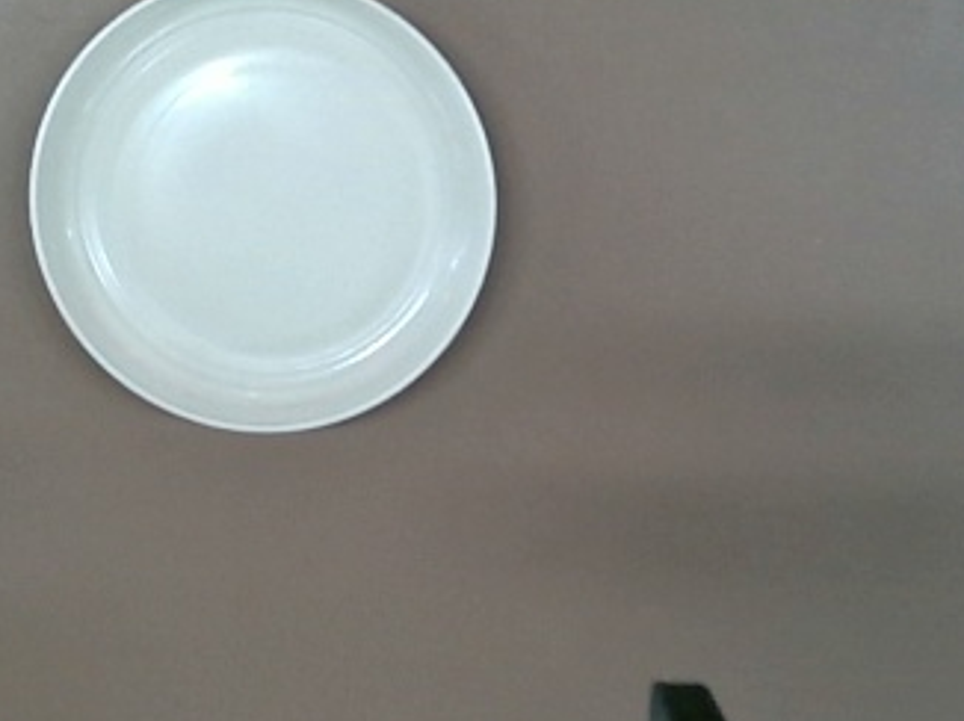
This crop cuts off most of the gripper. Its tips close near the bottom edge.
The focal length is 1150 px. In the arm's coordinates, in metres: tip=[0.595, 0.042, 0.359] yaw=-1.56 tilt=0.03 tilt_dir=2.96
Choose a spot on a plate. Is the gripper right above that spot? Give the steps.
Plate: at (261, 175)
Where the gripper would land: (370, 311)
Error right in the image ≈ -0.047 m
Error up in the image ≈ 0.061 m
Image right, in the arm's axes = (cos(yaw), sin(yaw)) = (cos(-1.56), sin(-1.56)) = (0.011, -1.000)
Image up, in the arm's axes = (-sin(yaw), cos(yaw)) = (1.000, 0.011)
Move = error right × image right + error up × image up = -0.047 × (0.011, -1.000) + 0.061 × (1.000, 0.011) = (0.060, 0.048) m
Target = tip + move = (0.595, 0.042) + (0.060, 0.048) = (0.655, 0.090) m
Length of the move = √(0.060² + 0.048²) = 0.077 m
Lined up (within 0.02 m)? 0.077 ≥ 0.02, so no
